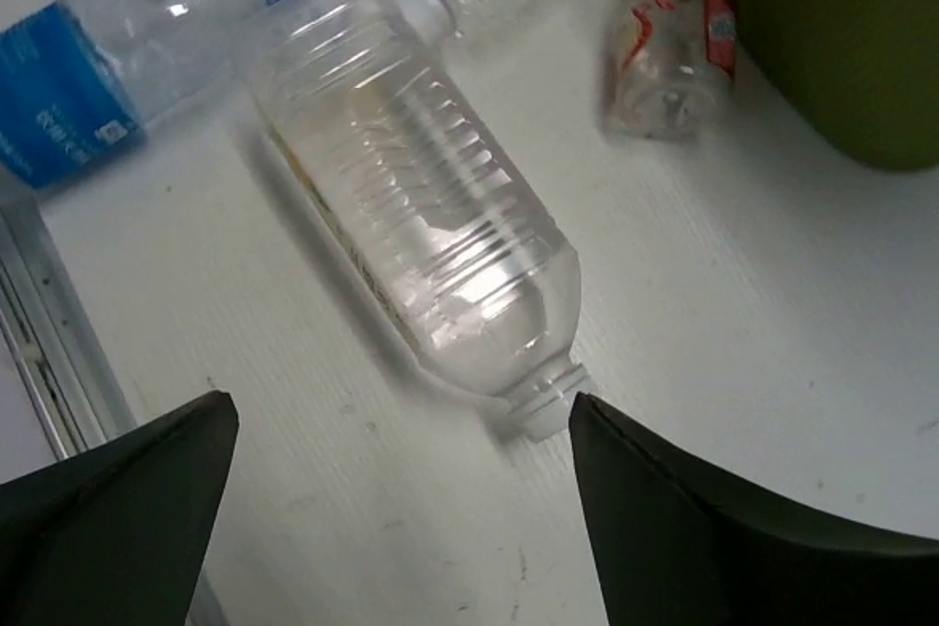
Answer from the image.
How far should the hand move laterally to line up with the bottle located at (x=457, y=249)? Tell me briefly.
Something like 1.8 centimetres right.
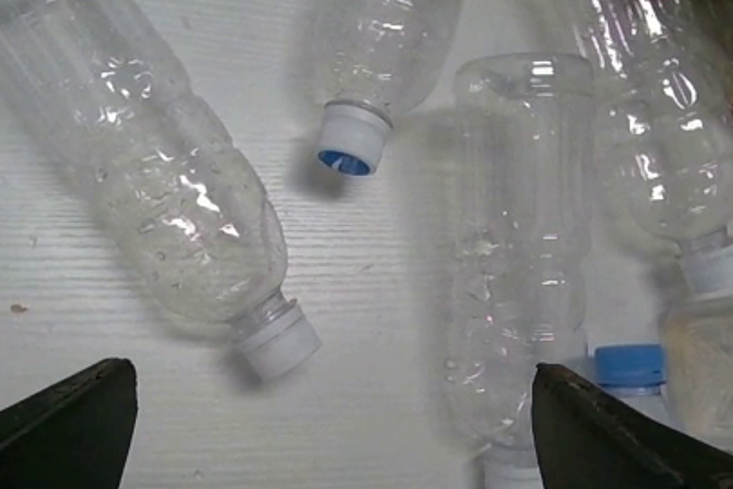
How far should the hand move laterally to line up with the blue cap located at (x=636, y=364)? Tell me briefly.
Something like 14.0 centimetres right.
